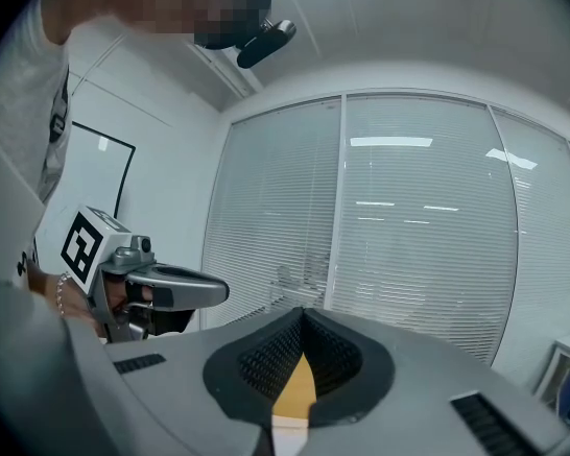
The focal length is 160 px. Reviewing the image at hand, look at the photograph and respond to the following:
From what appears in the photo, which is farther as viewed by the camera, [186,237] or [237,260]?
[186,237]

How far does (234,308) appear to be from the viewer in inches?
44.72

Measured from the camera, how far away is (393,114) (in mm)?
742

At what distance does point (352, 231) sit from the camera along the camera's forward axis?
80.6 cm

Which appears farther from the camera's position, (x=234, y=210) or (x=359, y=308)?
(x=234, y=210)

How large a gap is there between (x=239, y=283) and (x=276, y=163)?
3.051ft

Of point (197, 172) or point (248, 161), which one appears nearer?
point (248, 161)

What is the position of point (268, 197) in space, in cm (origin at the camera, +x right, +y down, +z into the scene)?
(-11.5, -21.3, 110.1)

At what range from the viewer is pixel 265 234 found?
1.07 m

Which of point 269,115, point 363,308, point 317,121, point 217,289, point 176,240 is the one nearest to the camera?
point 217,289

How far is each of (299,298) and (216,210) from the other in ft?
3.34

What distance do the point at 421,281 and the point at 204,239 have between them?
1.64m

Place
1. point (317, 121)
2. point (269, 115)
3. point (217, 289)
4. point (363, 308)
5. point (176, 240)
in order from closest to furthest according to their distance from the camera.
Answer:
1. point (217, 289)
2. point (363, 308)
3. point (317, 121)
4. point (269, 115)
5. point (176, 240)

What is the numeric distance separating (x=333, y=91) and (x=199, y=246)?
1.73 metres

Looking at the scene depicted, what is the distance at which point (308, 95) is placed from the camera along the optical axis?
41.17 inches

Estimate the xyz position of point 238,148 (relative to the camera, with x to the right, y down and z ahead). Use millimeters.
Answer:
(-434, -723, 1343)

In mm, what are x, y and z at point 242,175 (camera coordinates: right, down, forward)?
(-353, -430, 1259)

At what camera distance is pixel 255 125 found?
1292mm

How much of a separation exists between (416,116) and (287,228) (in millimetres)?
1113

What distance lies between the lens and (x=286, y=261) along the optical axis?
970 millimetres

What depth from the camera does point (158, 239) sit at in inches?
48.92

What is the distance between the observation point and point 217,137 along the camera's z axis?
152.7 cm

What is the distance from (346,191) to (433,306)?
791 millimetres
